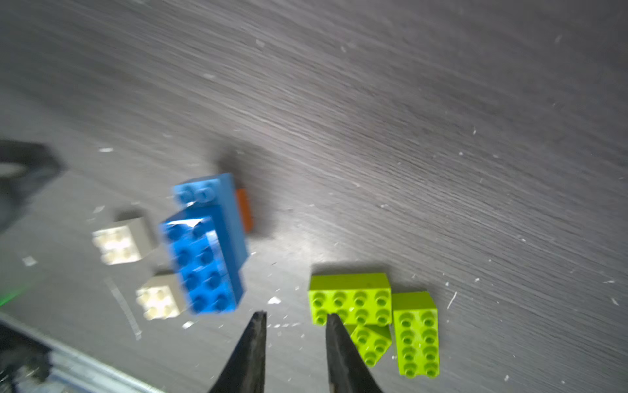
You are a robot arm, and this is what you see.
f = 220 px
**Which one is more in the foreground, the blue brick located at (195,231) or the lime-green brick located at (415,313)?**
The blue brick.

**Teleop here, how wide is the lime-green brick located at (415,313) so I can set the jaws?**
3.1 cm.

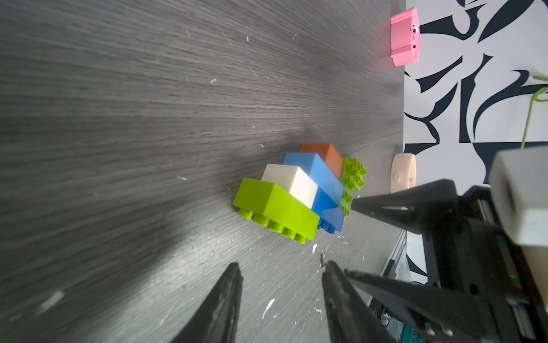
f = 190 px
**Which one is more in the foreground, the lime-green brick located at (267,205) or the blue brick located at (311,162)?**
The lime-green brick.

